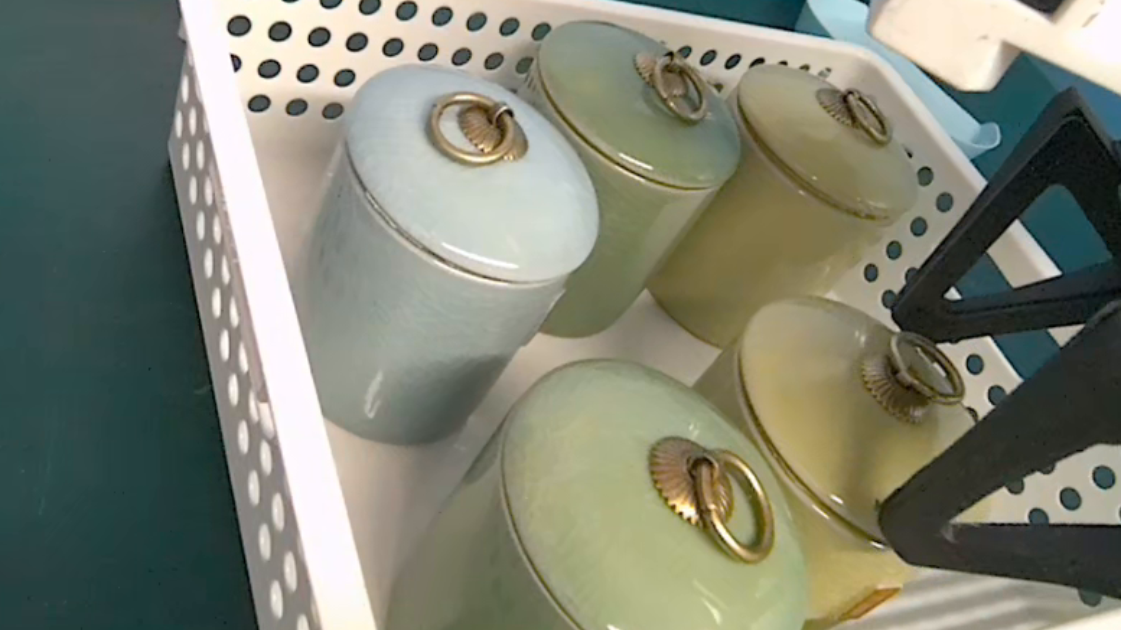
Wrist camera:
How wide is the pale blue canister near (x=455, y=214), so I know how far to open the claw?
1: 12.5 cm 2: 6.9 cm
2
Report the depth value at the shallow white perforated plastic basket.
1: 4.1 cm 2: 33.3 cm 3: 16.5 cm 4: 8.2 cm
2
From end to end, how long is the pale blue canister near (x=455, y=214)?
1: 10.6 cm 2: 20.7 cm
1
